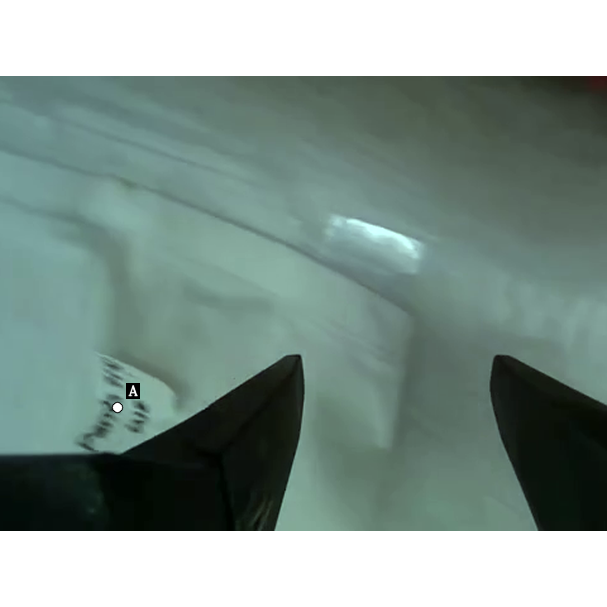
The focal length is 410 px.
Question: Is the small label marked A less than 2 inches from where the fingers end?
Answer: No.

